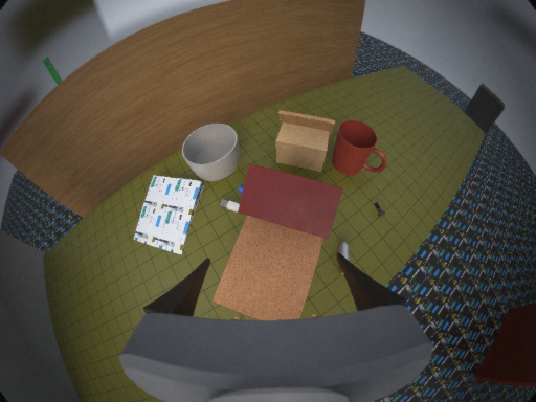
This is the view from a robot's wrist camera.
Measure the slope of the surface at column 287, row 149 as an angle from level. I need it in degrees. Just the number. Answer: 89
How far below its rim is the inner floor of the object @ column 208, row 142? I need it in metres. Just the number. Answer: 0.059
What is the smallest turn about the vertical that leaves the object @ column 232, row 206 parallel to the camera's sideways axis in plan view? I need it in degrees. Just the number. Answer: 21
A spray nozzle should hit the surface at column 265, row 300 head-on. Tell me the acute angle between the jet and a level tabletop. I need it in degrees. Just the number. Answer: 90
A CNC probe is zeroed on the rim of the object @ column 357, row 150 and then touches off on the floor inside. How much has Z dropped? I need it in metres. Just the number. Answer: 0.084
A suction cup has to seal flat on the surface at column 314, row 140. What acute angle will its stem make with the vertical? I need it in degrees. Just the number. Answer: 0
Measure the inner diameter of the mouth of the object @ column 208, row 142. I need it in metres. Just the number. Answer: 0.112
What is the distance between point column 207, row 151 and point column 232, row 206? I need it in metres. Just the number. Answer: 0.171
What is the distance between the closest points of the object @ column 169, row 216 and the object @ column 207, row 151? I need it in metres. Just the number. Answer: 0.012
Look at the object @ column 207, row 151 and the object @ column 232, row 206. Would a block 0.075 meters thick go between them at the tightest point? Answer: nope
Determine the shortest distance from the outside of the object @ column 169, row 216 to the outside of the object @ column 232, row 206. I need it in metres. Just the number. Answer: 0.051
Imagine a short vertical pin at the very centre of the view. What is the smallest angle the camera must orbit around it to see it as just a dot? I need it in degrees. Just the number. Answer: 28
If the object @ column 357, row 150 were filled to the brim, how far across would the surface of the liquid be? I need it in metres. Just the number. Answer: 0.075
